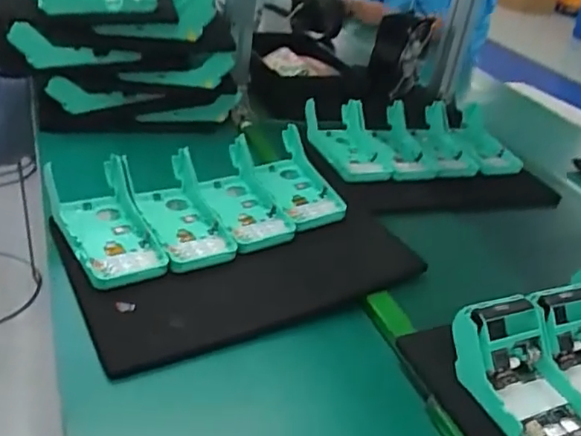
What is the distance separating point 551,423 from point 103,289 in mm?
412

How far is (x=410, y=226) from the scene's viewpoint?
79.6 cm

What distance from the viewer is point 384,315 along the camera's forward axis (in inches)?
23.85

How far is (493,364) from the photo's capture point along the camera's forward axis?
48.3 cm

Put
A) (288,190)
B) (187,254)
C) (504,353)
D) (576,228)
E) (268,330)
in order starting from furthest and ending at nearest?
1. (576,228)
2. (288,190)
3. (187,254)
4. (268,330)
5. (504,353)

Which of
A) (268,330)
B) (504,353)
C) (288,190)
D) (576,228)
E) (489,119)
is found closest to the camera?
(504,353)

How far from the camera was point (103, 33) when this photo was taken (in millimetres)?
824

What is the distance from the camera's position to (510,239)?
0.837 metres

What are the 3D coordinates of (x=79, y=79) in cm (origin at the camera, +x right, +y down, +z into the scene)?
(-29.2, -19.2, 83.6)

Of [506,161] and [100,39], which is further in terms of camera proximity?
[506,161]

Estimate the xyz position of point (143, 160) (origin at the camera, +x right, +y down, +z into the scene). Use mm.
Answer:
(-211, -83, 861)

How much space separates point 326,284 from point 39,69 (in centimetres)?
50.5

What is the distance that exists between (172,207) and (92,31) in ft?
0.930

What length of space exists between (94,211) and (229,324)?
0.229 meters

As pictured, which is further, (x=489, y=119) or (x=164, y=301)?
(x=489, y=119)

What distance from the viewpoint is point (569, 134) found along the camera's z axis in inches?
55.14

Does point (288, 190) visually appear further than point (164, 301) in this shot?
Yes

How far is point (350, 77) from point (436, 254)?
40.2 cm

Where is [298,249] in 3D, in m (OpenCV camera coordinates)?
(0.009, 0.035, 0.646)

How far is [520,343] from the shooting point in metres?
0.495

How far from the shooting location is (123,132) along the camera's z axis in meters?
0.905

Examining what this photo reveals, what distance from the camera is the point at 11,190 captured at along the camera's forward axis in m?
2.055

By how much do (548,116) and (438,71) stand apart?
34.1 cm
